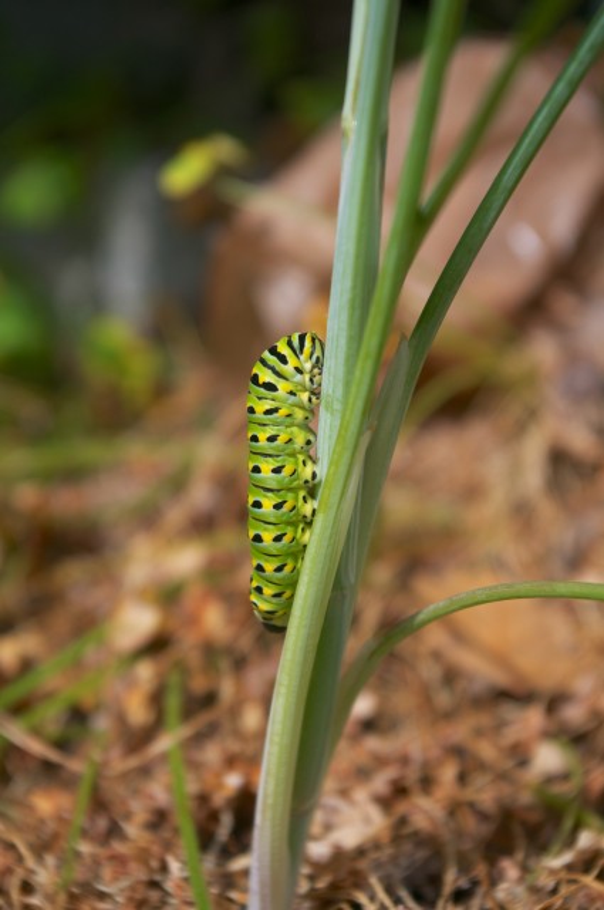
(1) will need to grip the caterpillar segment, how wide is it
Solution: 0.3in
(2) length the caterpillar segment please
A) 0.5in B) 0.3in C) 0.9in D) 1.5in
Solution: D
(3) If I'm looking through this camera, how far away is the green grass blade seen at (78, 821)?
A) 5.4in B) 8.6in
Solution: B
